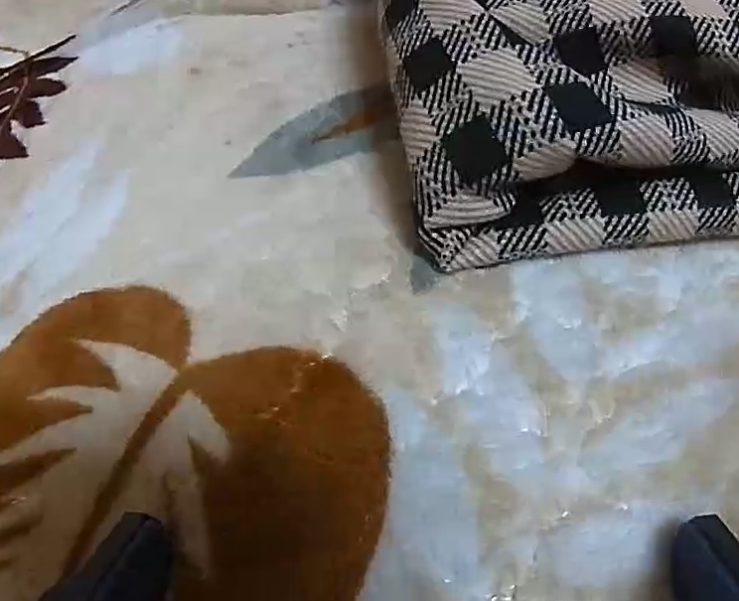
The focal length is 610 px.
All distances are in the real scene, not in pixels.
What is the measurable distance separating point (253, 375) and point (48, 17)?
265mm

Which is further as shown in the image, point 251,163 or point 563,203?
point 251,163

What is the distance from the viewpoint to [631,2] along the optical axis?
140 millimetres

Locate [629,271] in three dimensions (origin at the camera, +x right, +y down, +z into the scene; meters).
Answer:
(0.064, -0.008, 0.141)

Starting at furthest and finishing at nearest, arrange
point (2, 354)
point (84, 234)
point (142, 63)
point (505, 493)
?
point (142, 63) > point (84, 234) > point (2, 354) > point (505, 493)

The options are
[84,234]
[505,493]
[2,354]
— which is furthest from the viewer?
[84,234]

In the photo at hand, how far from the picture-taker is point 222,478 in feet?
0.378

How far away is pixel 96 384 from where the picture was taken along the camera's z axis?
0.129m

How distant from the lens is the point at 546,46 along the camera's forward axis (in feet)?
0.488

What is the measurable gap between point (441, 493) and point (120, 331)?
84 millimetres

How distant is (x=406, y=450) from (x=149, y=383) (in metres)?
0.059

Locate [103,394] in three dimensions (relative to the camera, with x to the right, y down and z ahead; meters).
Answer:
(-0.060, 0.020, 0.128)

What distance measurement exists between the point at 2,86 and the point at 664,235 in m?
0.266

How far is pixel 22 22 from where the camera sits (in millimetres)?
269

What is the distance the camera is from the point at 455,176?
134 millimetres

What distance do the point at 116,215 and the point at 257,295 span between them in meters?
0.057

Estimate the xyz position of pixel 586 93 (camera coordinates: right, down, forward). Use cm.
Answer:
(4.8, -4.8, 12.7)

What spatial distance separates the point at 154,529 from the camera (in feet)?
0.330

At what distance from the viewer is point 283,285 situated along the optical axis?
14.5cm

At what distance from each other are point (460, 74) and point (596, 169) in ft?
0.139

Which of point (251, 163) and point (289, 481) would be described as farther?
point (251, 163)

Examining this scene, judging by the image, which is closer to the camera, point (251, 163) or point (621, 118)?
point (621, 118)

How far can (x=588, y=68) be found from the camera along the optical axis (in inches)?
5.88
